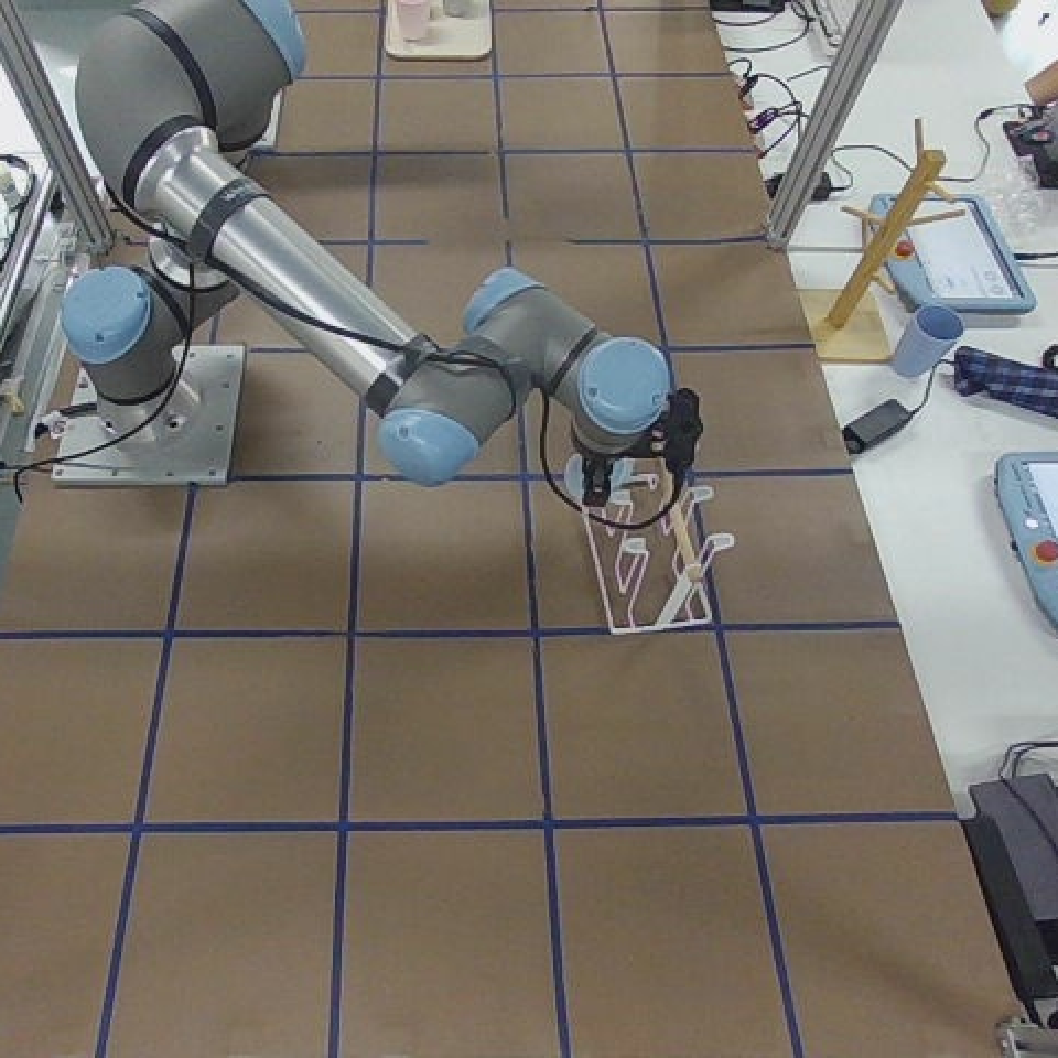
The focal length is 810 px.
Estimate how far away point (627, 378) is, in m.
0.68
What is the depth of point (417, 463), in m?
0.68
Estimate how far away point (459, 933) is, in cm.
89.1
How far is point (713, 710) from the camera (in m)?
1.01
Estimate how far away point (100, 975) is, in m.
0.87
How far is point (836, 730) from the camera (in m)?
0.99
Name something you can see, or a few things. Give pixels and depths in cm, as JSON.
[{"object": "blue cup on desk", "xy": [931, 331], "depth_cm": 129.5}, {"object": "black power adapter", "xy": [887, 417], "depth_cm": 129.5}, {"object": "wooden mug tree stand", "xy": [854, 318], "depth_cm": 139.6}, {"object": "aluminium frame post", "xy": [838, 106], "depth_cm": 118.2}, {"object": "black bead bracelet", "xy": [1052, 351], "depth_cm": 138.1}, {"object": "blue plaid cloth case", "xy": [1041, 391], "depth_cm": 130.3}]
